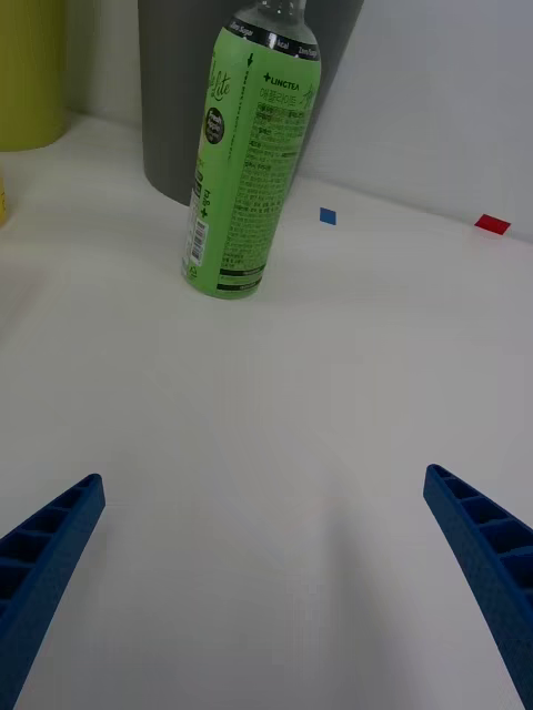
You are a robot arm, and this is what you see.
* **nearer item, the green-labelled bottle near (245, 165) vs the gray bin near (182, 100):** the green-labelled bottle
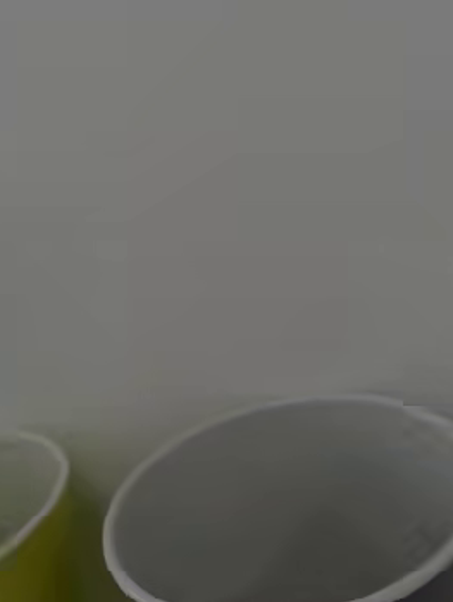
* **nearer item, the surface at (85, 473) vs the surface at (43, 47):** the surface at (43, 47)
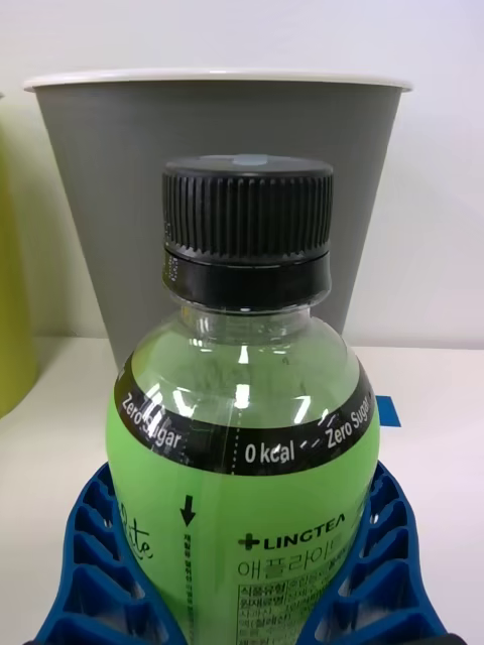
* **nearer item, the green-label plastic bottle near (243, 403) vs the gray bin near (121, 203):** the green-label plastic bottle
